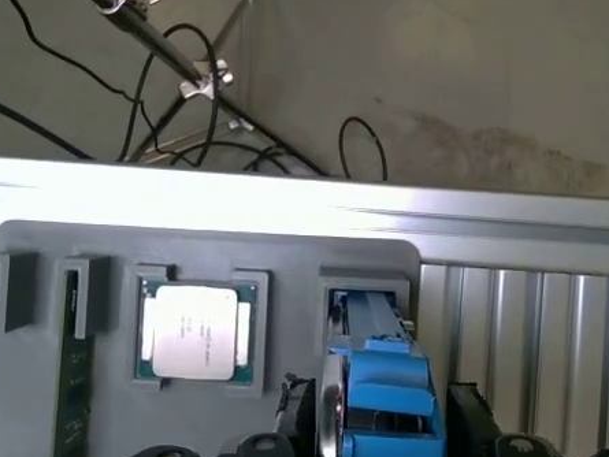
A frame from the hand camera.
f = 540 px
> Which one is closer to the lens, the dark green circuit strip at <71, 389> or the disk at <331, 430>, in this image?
The disk
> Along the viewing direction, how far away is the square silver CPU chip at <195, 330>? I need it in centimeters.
25.0 centimeters
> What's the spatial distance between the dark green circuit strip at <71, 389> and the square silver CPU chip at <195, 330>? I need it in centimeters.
6.3 centimeters
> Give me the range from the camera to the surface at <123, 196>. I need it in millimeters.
271 millimeters
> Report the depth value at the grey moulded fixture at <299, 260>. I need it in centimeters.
26.1 centimeters
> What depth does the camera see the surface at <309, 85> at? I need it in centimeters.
109.9 centimeters
